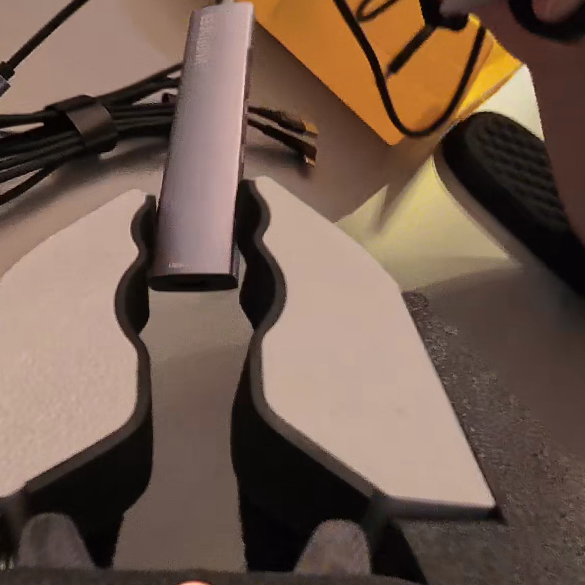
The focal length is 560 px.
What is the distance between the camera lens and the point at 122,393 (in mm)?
75

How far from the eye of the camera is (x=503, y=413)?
0.269 ft

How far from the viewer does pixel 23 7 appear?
0.961 ft

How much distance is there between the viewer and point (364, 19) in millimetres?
369

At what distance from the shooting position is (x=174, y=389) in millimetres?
232

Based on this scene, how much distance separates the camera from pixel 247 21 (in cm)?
15.7

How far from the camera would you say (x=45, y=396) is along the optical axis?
0.072 metres

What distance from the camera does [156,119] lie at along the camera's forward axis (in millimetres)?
284

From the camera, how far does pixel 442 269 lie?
1.223 ft
